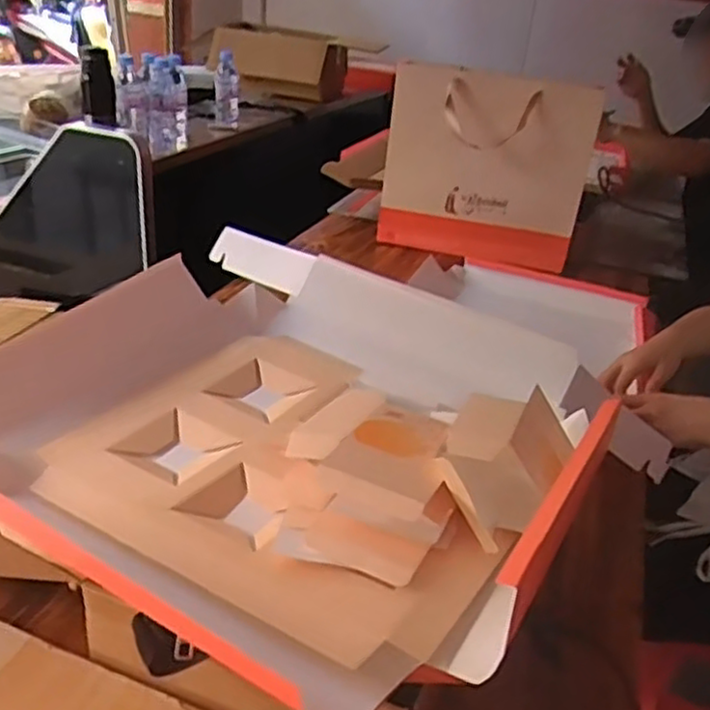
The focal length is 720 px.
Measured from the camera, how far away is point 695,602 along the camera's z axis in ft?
3.642

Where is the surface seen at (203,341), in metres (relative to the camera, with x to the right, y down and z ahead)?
(-0.182, -0.016, 0.865)

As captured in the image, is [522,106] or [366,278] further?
[522,106]

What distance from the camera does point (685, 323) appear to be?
1273mm

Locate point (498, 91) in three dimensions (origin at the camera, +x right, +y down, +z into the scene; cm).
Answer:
(26.2, -48.2, 132.1)

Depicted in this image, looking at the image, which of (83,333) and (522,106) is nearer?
(83,333)

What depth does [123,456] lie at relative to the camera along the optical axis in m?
0.642

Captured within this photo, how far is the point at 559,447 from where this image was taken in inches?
27.34

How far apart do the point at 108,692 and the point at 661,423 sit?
682 mm

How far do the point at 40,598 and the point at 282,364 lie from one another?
33.5cm

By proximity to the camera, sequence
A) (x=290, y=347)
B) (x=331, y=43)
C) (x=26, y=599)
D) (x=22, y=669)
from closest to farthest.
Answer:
(x=22, y=669)
(x=26, y=599)
(x=290, y=347)
(x=331, y=43)

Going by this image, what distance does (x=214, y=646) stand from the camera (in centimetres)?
39.0

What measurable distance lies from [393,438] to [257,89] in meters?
2.306

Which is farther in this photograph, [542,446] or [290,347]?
[290,347]

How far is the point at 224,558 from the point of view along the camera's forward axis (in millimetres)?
534

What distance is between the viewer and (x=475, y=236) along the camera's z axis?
4.908ft

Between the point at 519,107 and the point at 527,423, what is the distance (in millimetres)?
891

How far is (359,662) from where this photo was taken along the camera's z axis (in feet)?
1.503

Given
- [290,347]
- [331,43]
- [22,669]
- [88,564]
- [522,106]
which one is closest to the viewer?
[88,564]

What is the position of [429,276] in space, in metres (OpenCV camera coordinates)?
(0.141, -0.149, 1.367)

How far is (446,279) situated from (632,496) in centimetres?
62.4

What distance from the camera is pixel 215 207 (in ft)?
7.718

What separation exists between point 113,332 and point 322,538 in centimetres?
39.1
